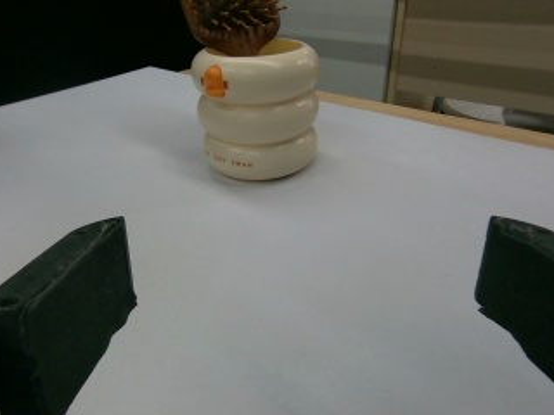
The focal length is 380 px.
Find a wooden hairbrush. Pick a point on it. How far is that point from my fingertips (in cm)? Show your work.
Where the fingertips would meet: pixel (300, 229), depth ≈ 11.2 cm
Wooden hairbrush: pixel (234, 25), depth ≈ 29.6 cm
Forward = object depth - fingertip depth = 29.6 - 11.2 = 18.4 cm
Right of the fingertips ≈ -3.8 cm
Down from the fingertips ≈ -15.0 cm
Total distance = sqrt(forward^2 + right^2 + down^2) = sqrt(18.4^2 + (-3.8)^2 + (-15.0)^2) = 24.0 cm
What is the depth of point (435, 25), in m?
1.289
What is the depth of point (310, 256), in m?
0.237
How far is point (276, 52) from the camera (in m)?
0.329
